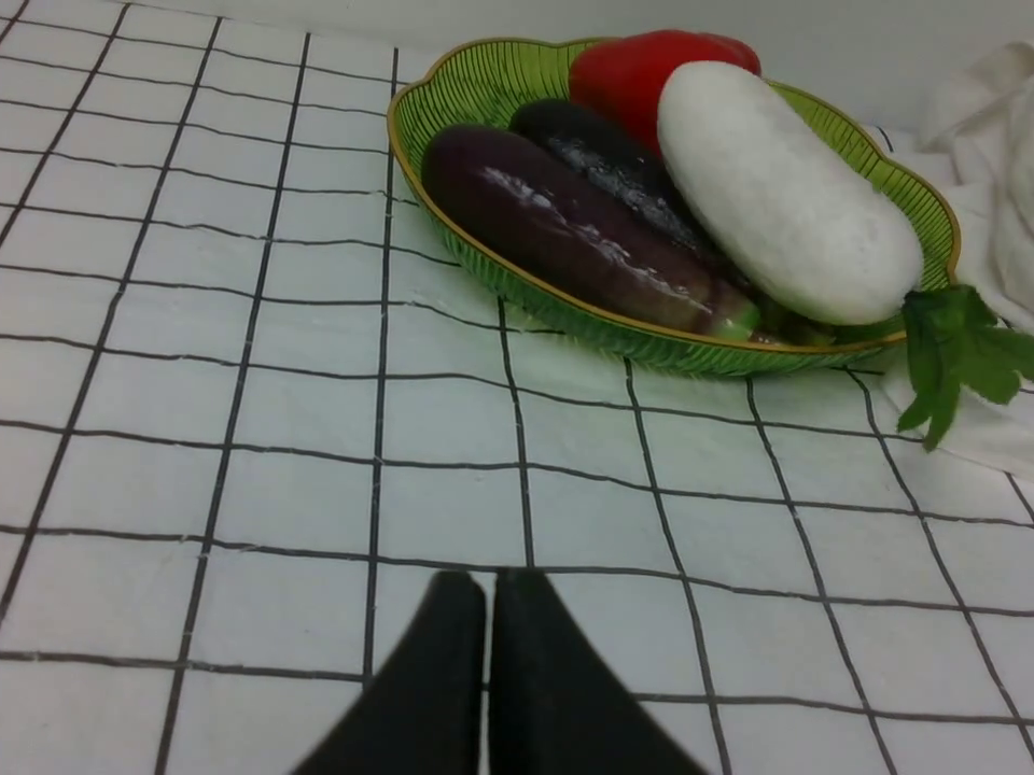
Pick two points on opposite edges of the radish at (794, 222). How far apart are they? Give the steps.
Actual size: about 17.1 cm
Edge pixels: (659, 103), (999, 403)
Size in pixels = sqrt((999 - 659)^2 + (403 - 103)^2) = 453 px
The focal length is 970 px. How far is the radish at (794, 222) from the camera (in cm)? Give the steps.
Distance = focal length * actual size / size in pixels = 970 * 17.1 / 453 = 36.6 cm
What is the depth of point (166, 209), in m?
0.39
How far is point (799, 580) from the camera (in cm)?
30.9
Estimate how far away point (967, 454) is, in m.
0.37
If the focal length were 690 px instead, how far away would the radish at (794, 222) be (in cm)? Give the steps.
Distance = focal length * actual size / size in pixels = 690 * 17.1 / 453 = 26.0 cm
